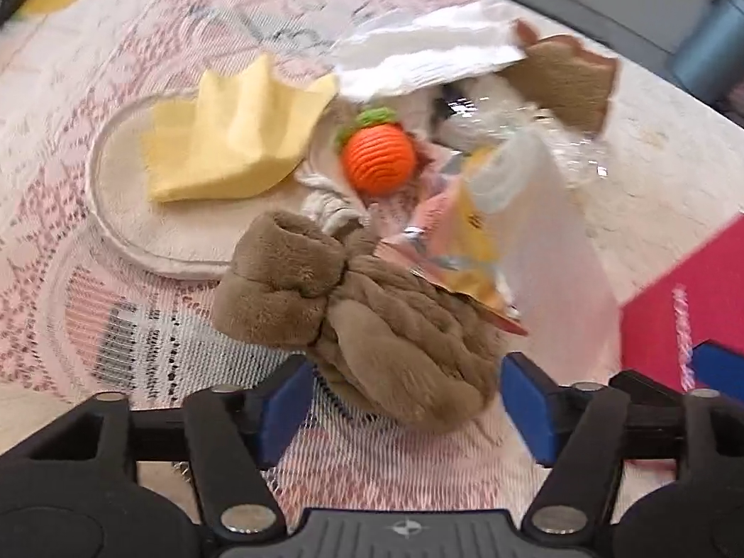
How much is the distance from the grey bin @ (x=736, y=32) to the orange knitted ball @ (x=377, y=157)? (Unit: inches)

approximately 64.3 inches

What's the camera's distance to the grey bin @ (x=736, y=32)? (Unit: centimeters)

approximately 136.4 centimeters

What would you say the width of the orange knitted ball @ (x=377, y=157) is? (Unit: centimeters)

approximately 4.2 centimeters

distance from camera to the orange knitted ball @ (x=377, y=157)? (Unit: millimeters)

approximately 302 millimeters

